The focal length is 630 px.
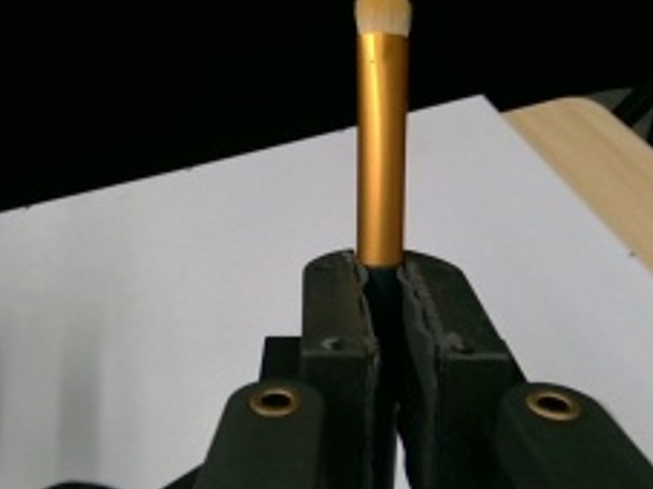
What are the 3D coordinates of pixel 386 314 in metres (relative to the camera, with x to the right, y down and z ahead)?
(0.009, 0.011, 0.094)

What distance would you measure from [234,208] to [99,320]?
12.4 cm

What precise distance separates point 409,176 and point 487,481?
39.8 centimetres

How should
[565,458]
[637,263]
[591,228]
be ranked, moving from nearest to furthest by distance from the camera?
[565,458], [637,263], [591,228]

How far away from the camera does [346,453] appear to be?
0.073 metres

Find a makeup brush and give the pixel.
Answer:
(381, 125)

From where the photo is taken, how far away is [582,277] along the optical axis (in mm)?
376

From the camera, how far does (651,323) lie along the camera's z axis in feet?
1.139

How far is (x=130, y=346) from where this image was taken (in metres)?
0.369

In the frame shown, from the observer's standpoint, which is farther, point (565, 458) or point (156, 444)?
point (156, 444)

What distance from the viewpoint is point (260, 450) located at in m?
0.060

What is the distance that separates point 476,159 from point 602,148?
0.368ft

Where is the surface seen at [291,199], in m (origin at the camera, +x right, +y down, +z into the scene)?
(-0.025, -0.032, 0.453)

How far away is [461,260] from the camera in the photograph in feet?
1.297

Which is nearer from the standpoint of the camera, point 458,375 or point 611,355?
point 458,375

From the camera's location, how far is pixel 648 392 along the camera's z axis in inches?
12.46

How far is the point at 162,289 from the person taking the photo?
40.0 cm

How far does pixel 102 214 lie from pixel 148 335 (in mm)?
130
